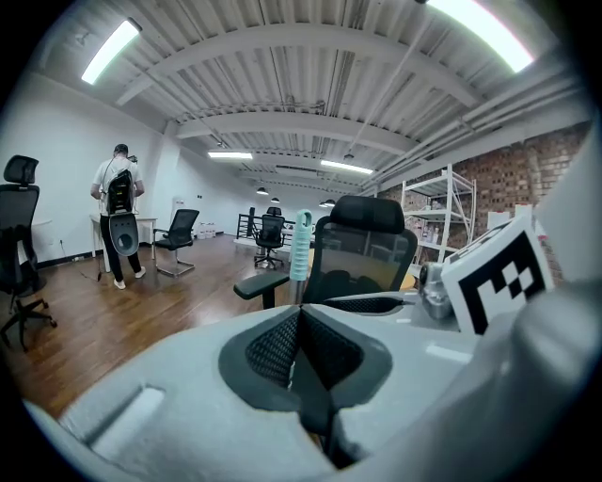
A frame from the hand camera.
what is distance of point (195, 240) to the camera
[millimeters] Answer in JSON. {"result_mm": 3741}
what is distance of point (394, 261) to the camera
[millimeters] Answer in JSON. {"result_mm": 583}
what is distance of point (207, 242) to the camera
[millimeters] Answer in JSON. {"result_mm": 3860}
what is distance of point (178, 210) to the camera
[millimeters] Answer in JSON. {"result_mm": 1488}
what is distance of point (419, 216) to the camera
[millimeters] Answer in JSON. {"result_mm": 1777}
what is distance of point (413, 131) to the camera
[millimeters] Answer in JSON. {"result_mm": 1790}
